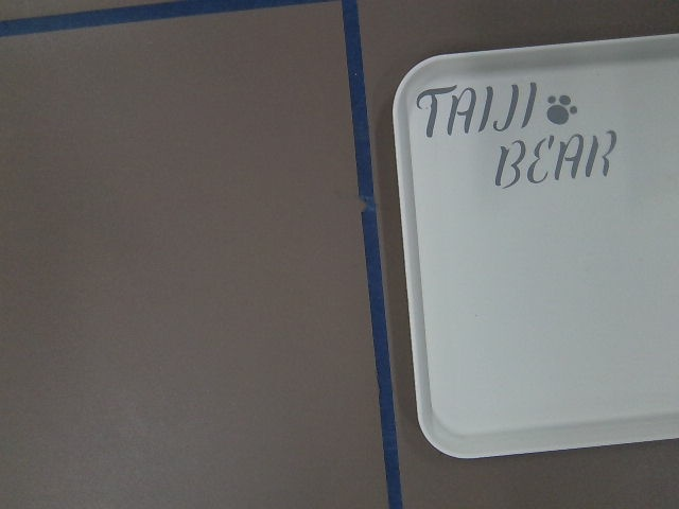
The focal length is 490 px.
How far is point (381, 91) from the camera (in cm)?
32.3
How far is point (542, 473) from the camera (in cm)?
35.1
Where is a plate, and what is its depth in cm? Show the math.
Location: (538, 153)
Endpoints: (533, 48), (565, 447)
Apparent size = sqrt((565 - 533)^2 + (447 - 48)^2) = 400 px
Actual size: about 26.8 cm
Depth = focal length * actual size / apparent size = 490 * 26.8 / 400 = 32.8 cm
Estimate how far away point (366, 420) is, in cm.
34.7
